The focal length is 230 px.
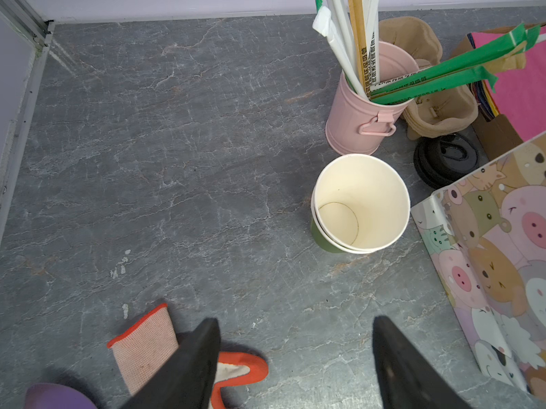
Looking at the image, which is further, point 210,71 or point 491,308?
point 210,71

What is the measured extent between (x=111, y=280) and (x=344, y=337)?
12.08 inches

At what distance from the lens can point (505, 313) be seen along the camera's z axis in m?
0.210

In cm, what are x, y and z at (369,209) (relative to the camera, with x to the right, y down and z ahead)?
(11.8, 0.6, 27.0)

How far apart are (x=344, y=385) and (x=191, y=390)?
0.883 feet

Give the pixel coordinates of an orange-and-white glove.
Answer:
(144, 339)

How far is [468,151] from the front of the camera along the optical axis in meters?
0.318

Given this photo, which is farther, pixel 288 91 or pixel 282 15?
pixel 282 15

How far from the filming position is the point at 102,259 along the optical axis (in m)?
0.323

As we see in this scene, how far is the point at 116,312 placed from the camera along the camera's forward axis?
0.997 feet

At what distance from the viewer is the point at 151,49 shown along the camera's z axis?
42.8cm

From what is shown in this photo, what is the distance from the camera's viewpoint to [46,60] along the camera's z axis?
42.4cm

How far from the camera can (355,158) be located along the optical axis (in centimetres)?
21.7

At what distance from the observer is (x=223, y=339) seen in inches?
11.43

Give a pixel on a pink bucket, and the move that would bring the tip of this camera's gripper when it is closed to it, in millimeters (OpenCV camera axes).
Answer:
(363, 116), offset (103, -149, 174)

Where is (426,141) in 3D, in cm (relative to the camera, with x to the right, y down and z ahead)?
(23.7, -9.1, 33.6)

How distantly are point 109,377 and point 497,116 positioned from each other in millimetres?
618

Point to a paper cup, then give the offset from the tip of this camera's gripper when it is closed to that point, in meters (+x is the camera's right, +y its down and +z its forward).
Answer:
(360,202), offset (0.104, -0.052, 0.186)

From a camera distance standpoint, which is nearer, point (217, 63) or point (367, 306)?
point (367, 306)

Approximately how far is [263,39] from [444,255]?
451 mm
